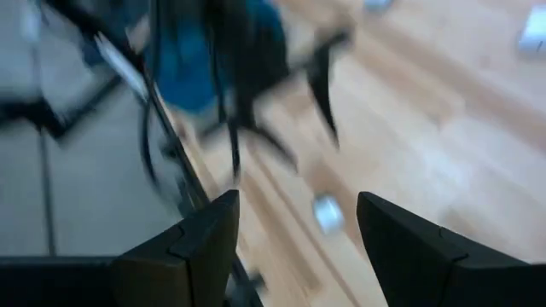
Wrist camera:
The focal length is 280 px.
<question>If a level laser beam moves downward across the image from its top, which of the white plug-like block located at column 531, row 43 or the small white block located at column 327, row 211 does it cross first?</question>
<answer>the white plug-like block</answer>
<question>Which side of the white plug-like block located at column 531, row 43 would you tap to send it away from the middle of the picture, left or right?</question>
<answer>left</answer>
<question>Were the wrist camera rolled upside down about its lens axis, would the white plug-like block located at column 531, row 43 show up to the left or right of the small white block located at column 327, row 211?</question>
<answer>left</answer>
